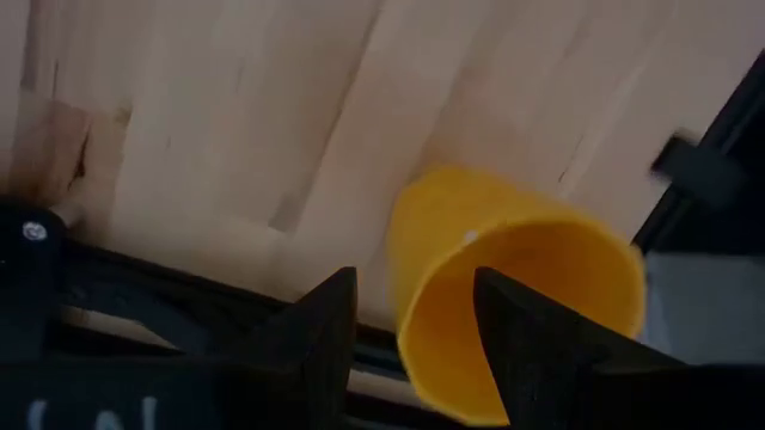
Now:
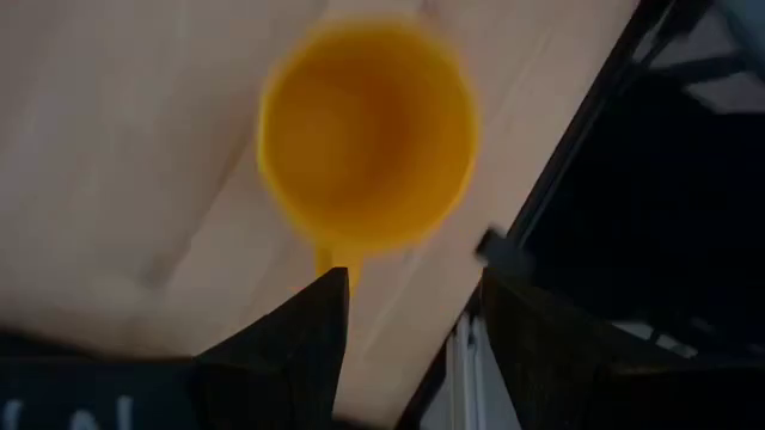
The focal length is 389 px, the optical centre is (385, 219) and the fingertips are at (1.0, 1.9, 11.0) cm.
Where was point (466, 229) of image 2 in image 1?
[645, 139]
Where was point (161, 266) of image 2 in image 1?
[289, 207]
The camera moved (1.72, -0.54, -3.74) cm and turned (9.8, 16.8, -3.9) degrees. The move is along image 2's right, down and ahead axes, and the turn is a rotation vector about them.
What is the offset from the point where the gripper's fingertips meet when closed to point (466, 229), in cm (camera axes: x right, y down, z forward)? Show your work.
Same point in image 1: (645, 139)
Lens distortion: small
Without the rotation = (645, 139) rotated by (-9.8, -16.8, 3.9) degrees = (503, 225)
Shift in x = 503 − 466 = 37 px
Pixels from centre = 503 − 385 = 118 px
Depth = (focal length × move right − pixels from centre × move ahead) / shift = (389 × 1.72 − 118 × (-3.74)) / 37 = (669.08 − (-441.32)) / 37 = 1110.4 / 37 = 30.0 cm
Right of the camera = (x − centre x) × depth / focal length = (466 − 385) × 30.0 / 389 = 6.2 cm
Down from the camera = (y − centre y) × depth / focal length = (229 − 219) × 30.0 / 389 = 0.8 cm
From the fingertips = (right, down, depth) − fingertips = (6.2, 0.8, 30.0) − (1.0, 1.9, 11.0) = (5.2, -1.1, 19.0) cm
Between the fingers? no
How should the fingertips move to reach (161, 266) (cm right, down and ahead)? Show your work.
Same point in image 1: (289, 207)
Lens distortion: small, but there's too little parallax to triangulate reliably
Depth ≈ 22.1 cm
Right of the camera = (x − centre x) × depth / focal length = (161 − 385) × 22.1 / 389 = -12.7 cm
Down from the camera = (y − centre y) × depth / focal length = (266 − 219) × 22.1 / 389 = 2.7 cm
From the fingertips = (right, down, depth) − fingertips = (-12.7, 2.7, 22.1) − (1.0, 1.9, 11.0) = (-13.7, 0.8, 11.1) cm
Between the fingers? no
